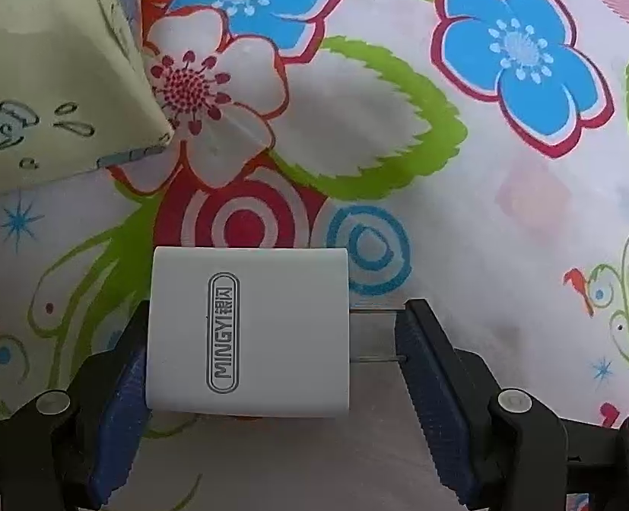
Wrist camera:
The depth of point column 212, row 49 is 150 millimeters.
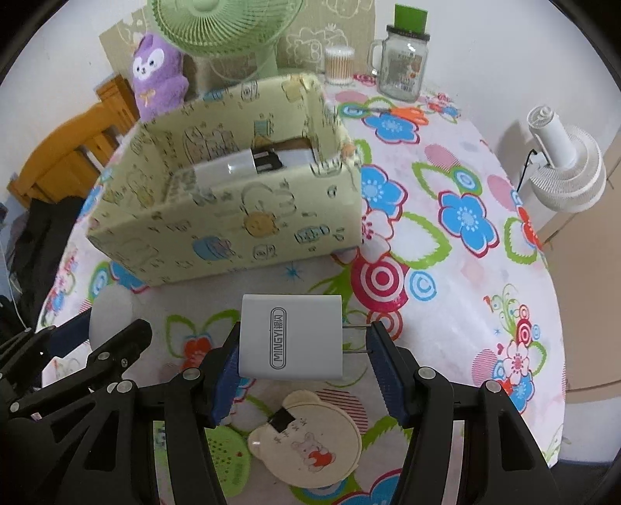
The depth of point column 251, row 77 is 317 millimeters.
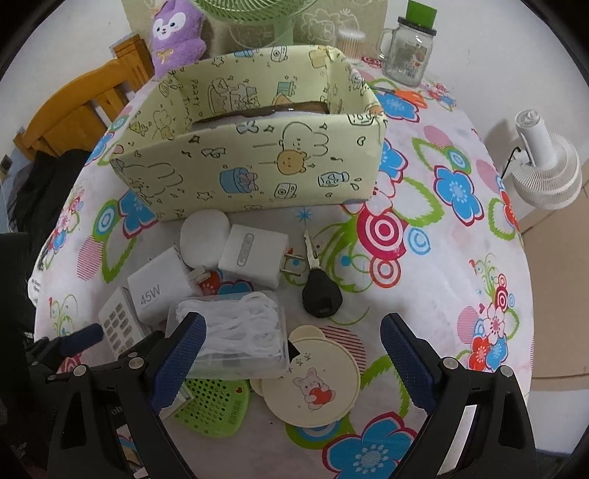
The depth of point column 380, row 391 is 150 millimeters.
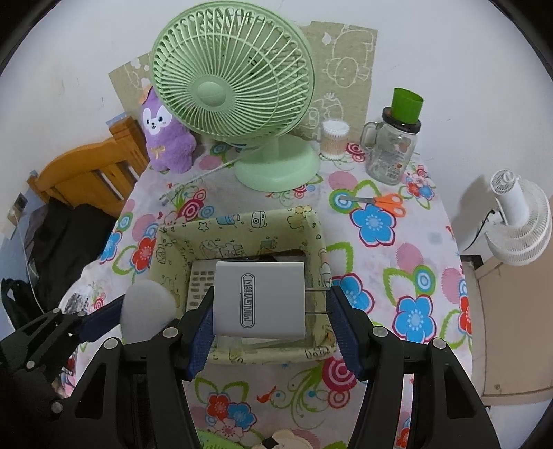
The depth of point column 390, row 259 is 296 millimeters.
